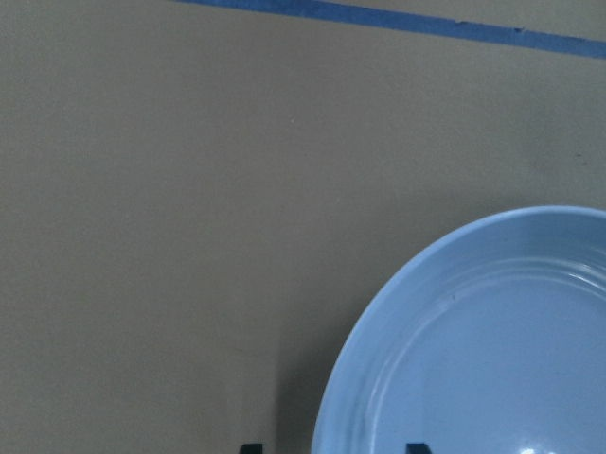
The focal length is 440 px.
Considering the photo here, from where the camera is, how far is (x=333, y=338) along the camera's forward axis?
177 mm

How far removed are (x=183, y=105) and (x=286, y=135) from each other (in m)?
0.045

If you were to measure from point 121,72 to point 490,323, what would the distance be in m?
0.187

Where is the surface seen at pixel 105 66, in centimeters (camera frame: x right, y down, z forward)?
(-8.3, -6.9, 18.5)

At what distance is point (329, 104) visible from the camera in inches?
7.69

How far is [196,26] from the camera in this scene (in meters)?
0.193

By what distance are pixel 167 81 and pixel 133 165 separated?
39 mm

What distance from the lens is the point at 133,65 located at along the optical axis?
186mm

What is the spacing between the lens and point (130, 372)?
0.165 metres

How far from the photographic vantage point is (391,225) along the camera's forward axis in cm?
18.9

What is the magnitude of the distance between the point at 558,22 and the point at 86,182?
23.5cm

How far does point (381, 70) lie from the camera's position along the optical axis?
202 mm

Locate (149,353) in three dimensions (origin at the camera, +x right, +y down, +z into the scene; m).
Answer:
(-0.058, 0.047, 0.167)

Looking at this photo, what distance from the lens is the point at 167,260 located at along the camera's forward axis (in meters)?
0.174

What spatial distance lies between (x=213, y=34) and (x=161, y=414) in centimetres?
15.8

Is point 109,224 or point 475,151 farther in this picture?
point 475,151

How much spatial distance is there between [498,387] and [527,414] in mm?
16

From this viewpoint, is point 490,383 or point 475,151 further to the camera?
point 475,151

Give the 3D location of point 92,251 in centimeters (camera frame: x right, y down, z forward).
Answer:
(-8.2, 0.8, 17.1)

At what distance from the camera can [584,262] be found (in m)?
0.183
